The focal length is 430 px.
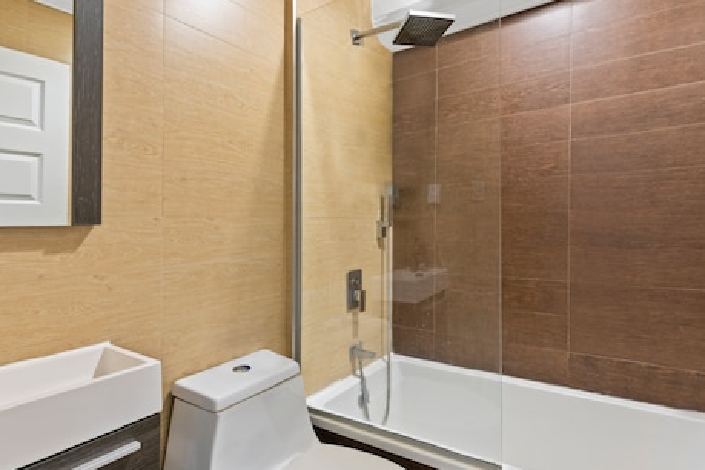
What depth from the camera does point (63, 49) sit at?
1.05 m

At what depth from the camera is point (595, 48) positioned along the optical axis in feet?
6.04

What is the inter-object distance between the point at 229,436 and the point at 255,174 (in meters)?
0.90

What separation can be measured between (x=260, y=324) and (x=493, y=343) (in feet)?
2.92

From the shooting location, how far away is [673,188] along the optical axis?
1707mm

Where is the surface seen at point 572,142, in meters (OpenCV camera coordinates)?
(0.98, -0.42, 1.89)

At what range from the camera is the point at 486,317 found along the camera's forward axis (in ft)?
5.32

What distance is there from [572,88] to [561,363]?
49.1 inches

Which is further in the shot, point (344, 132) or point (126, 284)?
point (344, 132)

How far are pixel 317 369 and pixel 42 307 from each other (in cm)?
107

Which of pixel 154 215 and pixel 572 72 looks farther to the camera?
pixel 572 72

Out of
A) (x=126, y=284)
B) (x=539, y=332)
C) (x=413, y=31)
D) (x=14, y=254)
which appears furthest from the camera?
(x=539, y=332)

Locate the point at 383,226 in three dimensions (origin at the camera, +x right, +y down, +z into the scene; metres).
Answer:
(0.14, -0.04, 1.88)

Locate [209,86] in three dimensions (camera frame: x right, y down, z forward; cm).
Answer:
(-48, -50, 142)

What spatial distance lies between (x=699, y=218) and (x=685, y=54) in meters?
0.65

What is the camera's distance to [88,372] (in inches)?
43.4

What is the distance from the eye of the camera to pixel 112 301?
118 centimetres

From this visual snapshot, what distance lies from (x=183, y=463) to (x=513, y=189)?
1.74 metres

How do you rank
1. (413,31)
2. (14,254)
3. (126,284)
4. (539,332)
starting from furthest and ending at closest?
1. (539,332)
2. (413,31)
3. (126,284)
4. (14,254)

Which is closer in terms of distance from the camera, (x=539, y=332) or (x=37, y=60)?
(x=37, y=60)

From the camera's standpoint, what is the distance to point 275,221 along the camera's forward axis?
5.68 feet

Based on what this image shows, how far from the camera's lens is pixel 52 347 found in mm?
1055

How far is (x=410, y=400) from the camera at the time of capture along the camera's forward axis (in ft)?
5.77
